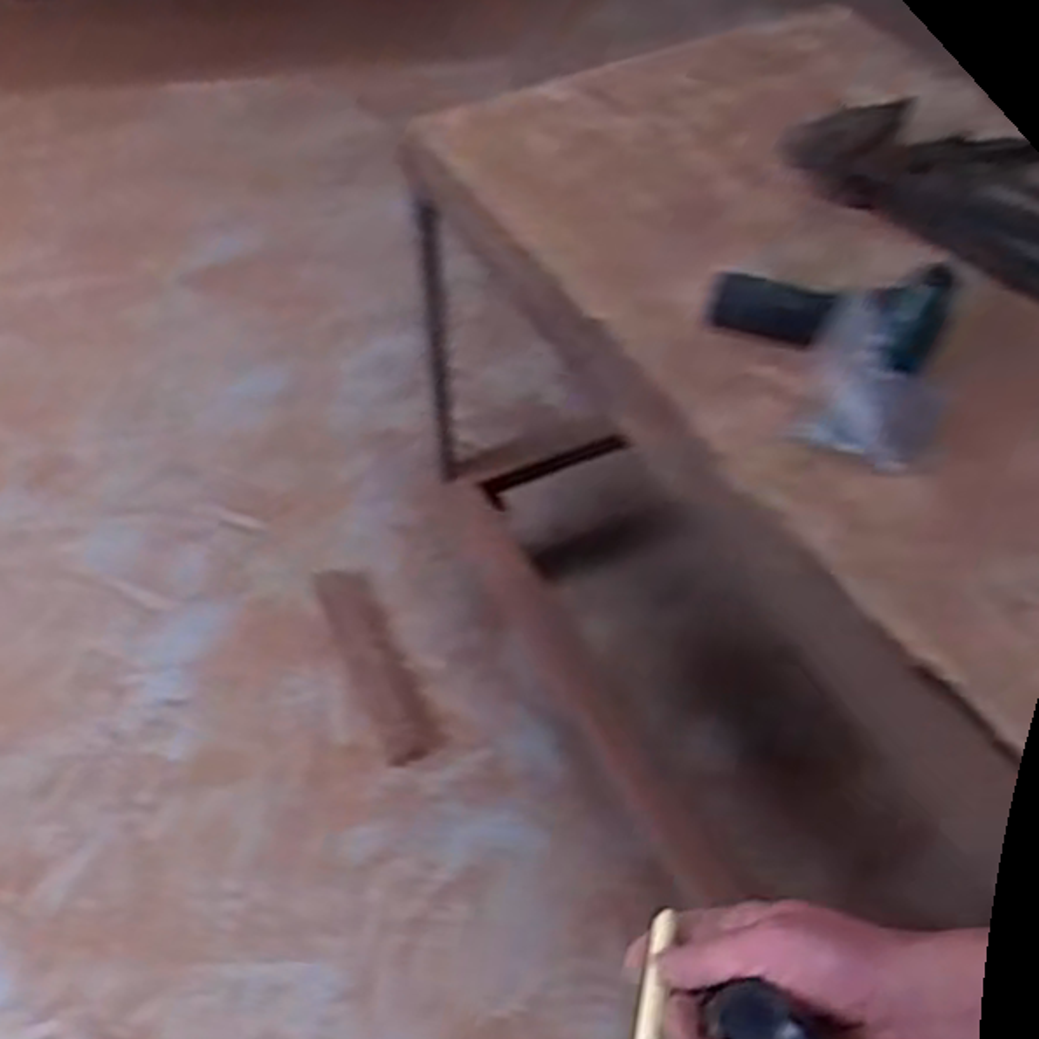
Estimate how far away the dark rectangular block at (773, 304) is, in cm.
109.1
